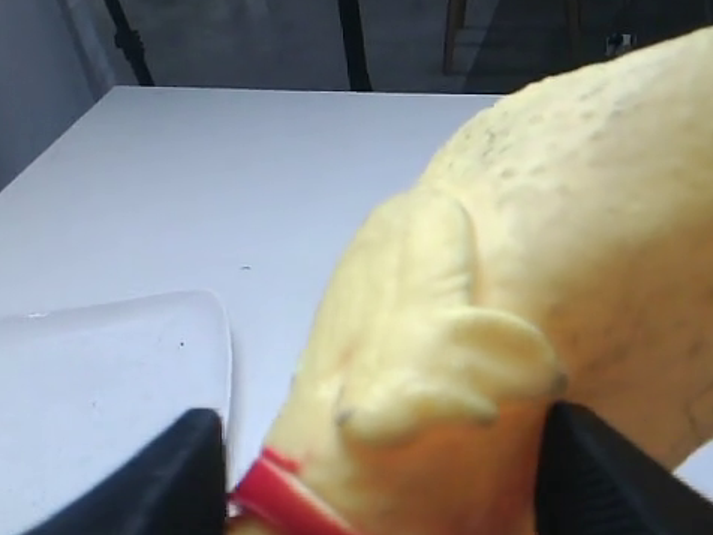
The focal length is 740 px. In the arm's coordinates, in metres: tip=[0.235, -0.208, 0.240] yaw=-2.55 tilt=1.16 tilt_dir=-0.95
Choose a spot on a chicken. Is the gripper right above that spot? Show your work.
Chicken: at (622, 264)
Spot straight below the gripper: (387, 489)
Gap right in the image ≈ 0.039 m
Gap up in the image ≈ 0.024 m
Image right, in the arm's axes = (cos(yaw), sin(yaw)) = (cos(-2.55), sin(-2.55)) = (-0.830, -0.558)
Image up, in the arm's axes = (-sin(yaw), cos(yaw)) = (0.558, -0.830)
Move = gap right · image right + gap up · image up = 0.039 · (-0.830, -0.558) + 0.024 · (0.558, -0.830) = (-0.019, -0.042) m
New position = tip + move = (0.235, -0.208) + (-0.019, -0.042) = (0.216, -0.250) m
Length of the move = √((-0.019)² + (-0.042)²) = 0.046 m
Lined up (within 0.02 m)? 0.046 ≥ 0.02, so no
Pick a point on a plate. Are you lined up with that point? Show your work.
Plate: at (51, 415)
Spot straight below the gripper: (387, 489)
Gap right in the image ≈ -0.233 m
Gap up in the image ≈ 0.225 m
Image right, in the arm's axes = (cos(yaw), sin(yaw)) = (cos(-2.55), sin(-2.55)) = (-0.830, -0.558)
Image up, in the arm's axes = (-sin(yaw), cos(yaw)) = (0.558, -0.830)
Move = gap right · image right + gap up · image up = -0.233 · (-0.830, -0.558) + 0.225 · (0.558, -0.830) = (0.319, -0.057) m
New position = tip + move = (0.235, -0.208) + (0.319, -0.057) = (0.554, -0.265) m
Length of the move = √(0.319² + (-0.057)²) = 0.324 m
Lined up (within 0.02 m)? 0.324 ≥ 0.02, so no
